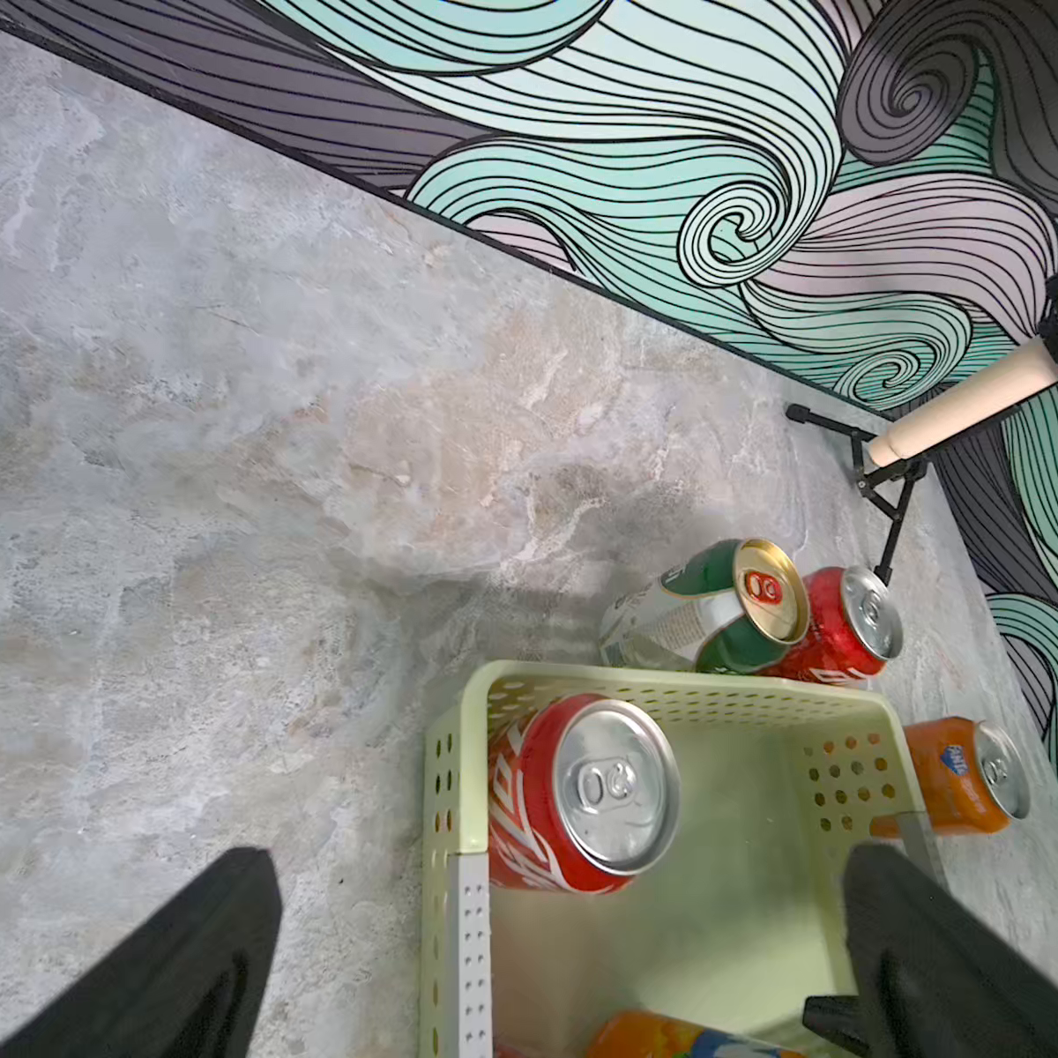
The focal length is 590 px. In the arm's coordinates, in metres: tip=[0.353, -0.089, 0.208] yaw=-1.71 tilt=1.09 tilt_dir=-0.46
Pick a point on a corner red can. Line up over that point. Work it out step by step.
Corner red can: at (584, 784)
Spot straight below the gripper: (310, 897)
Offset right in the picture ≈ 0.061 m
Offset up in the picture ≈ 0.030 m
Picture right, in the arm's axes = (cos(yaw), sin(yaw)) = (cos(-1.71), sin(-1.71)) = (-0.139, -0.990)
Picture up, in the arm's axes = (-sin(yaw), cos(yaw)) = (0.990, -0.139)
Move = offset right × picture right + offset up × picture up = 0.061 × (-0.139, -0.990) + 0.030 × (0.990, -0.139) = (0.021, -0.065) m
New position = tip + move = (0.353, -0.089) + (0.021, -0.065) = (0.374, -0.154) m
Distance to move = √(0.021² + (-0.065)²) = 0.068 m
Lined up before the move (within 0.02 m)? 0.068 ≥ 0.02, so no
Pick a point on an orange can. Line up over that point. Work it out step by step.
Orange can: at (972, 773)
Spot straight below the gripper: (310, 897)
Offset right in the picture ≈ 0.337 m
Offset up in the picture ≈ 0.057 m
Picture right, in the arm's axes = (cos(yaw), sin(yaw)) = (cos(-1.71), sin(-1.71)) = (-0.139, -0.990)
Picture up, in the arm's axes = (-sin(yaw), cos(yaw)) = (0.990, -0.139)
Move = offset right × picture right + offset up × picture up = 0.337 × (-0.139, -0.990) + 0.057 × (0.990, -0.139) = (0.010, -0.342) m
New position = tip + move = (0.353, -0.089) + (0.010, -0.342) = (0.363, -0.431) m
Distance to move = √(0.010² + (-0.342)²) = 0.342 m
Lined up before the move (within 0.02 m)? 0.342 ≥ 0.02, so no
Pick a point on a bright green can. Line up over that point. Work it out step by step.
Bright green can: at (719, 614)
Spot straight below the gripper: (310, 897)
Offset right in the picture ≈ 0.154 m
Offset up in the picture ≈ 0.113 m
Picture right, in the arm's axes = (cos(yaw), sin(yaw)) = (cos(-1.71), sin(-1.71)) = (-0.139, -0.990)
Picture up, in the arm's axes = (-sin(yaw), cos(yaw)) = (0.990, -0.139)
Move = offset right × picture right + offset up × picture up = 0.154 × (-0.139, -0.990) + 0.113 × (0.990, -0.139) = (0.090, -0.168) m
New position = tip + move = (0.353, -0.089) + (0.090, -0.168) = (0.443, -0.257) m
Distance to move = √(0.090² + (-0.168)²) = 0.191 m
Lined up before the move (within 0.02 m)? 0.191 ≥ 0.02, so no
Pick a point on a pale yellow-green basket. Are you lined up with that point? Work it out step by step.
Pale yellow-green basket: at (713, 945)
Spot straight below the gripper: (310, 897)
Offset right in the picture ≈ 0.221 m
Offset up in the picture ≈ -0.023 m
Picture right, in the arm's axes = (cos(yaw), sin(yaw)) = (cos(-1.71), sin(-1.71)) = (-0.139, -0.990)
Picture up, in the arm's axes = (-sin(yaw), cos(yaw)) = (0.990, -0.139)
Move = offset right × picture right + offset up × picture up = 0.221 × (-0.139, -0.990) + (-0.023) × (0.990, -0.139) = (-0.053, -0.216) m
New position = tip + move = (0.353, -0.089) + (-0.053, -0.216) = (0.300, -0.305) m
Distance to move = √((-0.053)² + (-0.216)²) = 0.222 m
Lined up (within 0.02 m)? 0.222 ≥ 0.02, so no
